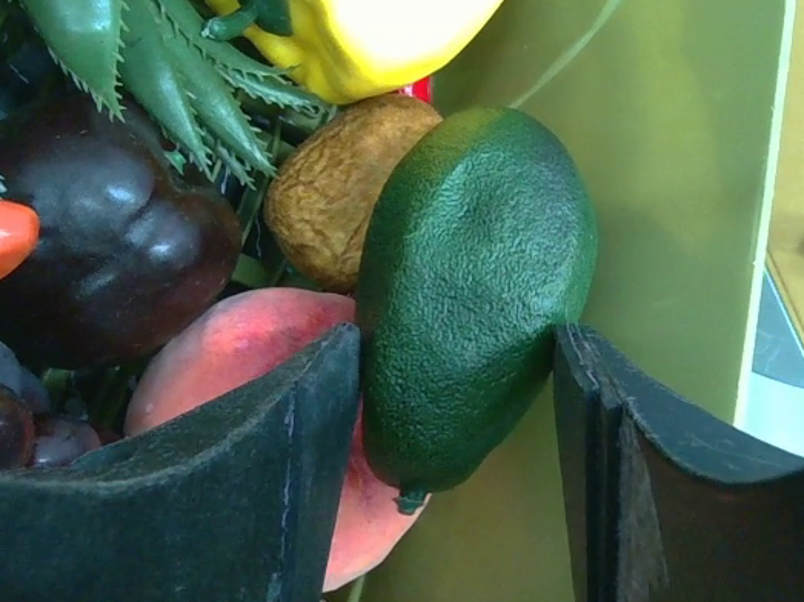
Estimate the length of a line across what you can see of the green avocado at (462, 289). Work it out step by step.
Real size ≈ 8.1 cm
Opposite edges: (374, 467), (544, 126)
Size in the image = √((544 − 374)² + (467 − 126)²) = 381 px
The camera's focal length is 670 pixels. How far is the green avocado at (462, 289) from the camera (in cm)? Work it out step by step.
Depth = focal length × real size / size in the image = 670 × 8.1 / 381 = 14.2 cm
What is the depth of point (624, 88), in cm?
20.2
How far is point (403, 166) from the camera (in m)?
0.144
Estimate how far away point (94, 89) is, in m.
0.131
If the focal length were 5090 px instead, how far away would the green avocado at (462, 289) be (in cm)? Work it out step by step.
Depth = focal length × real size / size in the image = 5090 × 8.1 / 381 = 108.2 cm
